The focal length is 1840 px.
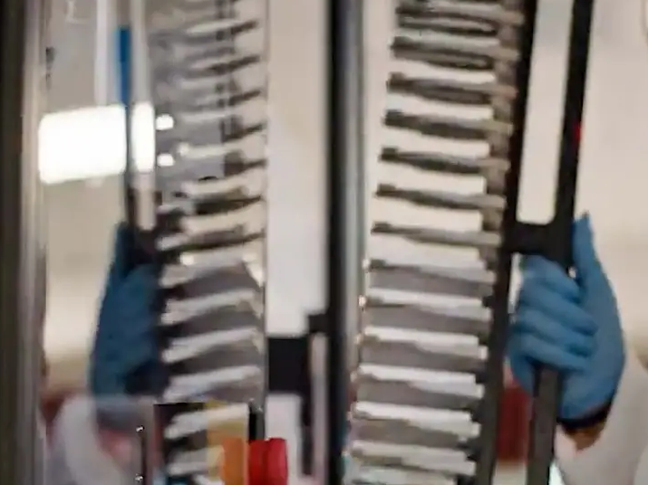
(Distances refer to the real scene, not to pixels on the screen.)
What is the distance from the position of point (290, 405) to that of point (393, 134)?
422 mm

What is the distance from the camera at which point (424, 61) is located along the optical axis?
4.70 ft

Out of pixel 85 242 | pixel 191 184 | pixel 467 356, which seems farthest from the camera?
pixel 467 356

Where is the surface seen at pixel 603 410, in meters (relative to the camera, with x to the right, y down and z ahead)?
(0.23, 0.14, 1.51)

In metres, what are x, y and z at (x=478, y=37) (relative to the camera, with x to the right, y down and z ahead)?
(0.12, -0.16, 1.43)

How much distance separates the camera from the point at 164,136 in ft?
3.62

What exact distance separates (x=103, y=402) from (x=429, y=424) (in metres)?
0.49

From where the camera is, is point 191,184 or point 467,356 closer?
point 191,184

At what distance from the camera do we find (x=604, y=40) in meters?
3.65

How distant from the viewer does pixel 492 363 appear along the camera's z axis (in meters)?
1.36

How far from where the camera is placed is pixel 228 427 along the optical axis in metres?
1.17

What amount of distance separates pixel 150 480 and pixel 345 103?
915 mm

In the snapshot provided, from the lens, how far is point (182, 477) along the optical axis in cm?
110

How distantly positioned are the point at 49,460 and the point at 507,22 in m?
0.78

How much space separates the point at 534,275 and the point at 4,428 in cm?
80

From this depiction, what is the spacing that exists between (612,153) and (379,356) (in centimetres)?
317

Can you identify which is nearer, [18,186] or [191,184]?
[18,186]

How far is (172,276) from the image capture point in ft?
3.61

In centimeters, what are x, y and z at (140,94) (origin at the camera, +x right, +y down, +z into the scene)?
(-10, -8, 104)

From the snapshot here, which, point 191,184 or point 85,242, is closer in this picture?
point 85,242

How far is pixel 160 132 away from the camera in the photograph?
1.09 meters

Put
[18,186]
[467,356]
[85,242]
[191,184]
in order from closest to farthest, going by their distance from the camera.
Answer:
[18,186] < [85,242] < [191,184] < [467,356]

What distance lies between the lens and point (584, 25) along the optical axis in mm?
1405
